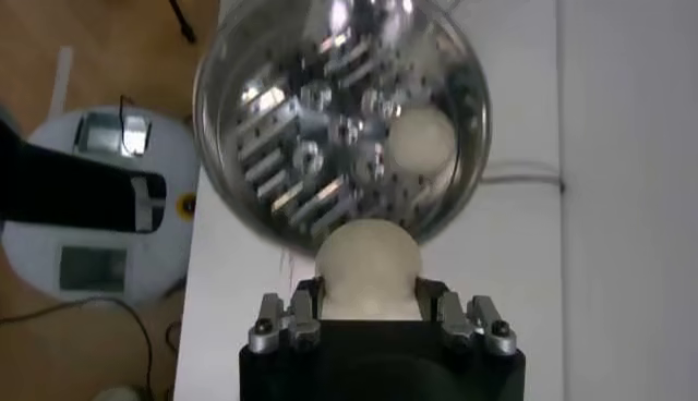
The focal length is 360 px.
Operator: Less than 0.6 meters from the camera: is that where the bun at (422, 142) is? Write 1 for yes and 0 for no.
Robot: 1
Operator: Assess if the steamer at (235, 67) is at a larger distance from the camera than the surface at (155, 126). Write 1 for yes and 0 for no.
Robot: 0
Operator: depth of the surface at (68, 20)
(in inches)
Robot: 50.3 inches
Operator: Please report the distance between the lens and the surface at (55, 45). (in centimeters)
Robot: 126.1 centimeters
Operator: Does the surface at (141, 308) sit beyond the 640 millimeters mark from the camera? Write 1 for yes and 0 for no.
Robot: 1
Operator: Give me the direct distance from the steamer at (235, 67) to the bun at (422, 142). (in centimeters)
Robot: 22.6 centimeters
